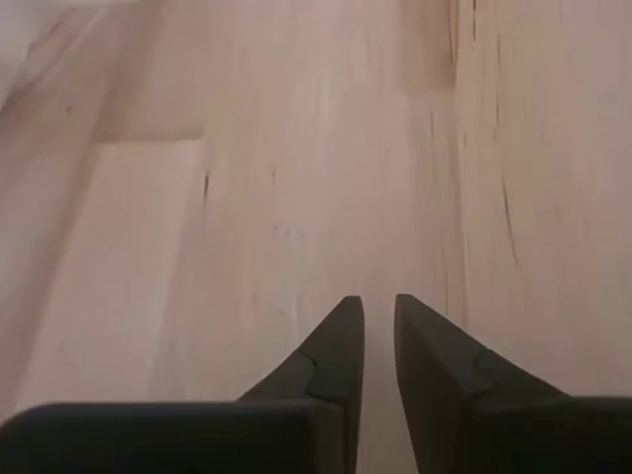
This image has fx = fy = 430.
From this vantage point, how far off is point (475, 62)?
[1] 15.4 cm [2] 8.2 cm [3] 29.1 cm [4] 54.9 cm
[1]
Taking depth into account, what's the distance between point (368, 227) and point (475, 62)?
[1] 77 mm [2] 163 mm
[1]
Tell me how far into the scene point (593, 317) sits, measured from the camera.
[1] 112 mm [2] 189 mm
[1]
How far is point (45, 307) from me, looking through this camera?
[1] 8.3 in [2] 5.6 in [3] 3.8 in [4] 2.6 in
[2]
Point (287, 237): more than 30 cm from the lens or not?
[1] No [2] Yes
[1]
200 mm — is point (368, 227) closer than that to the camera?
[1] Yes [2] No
[1]
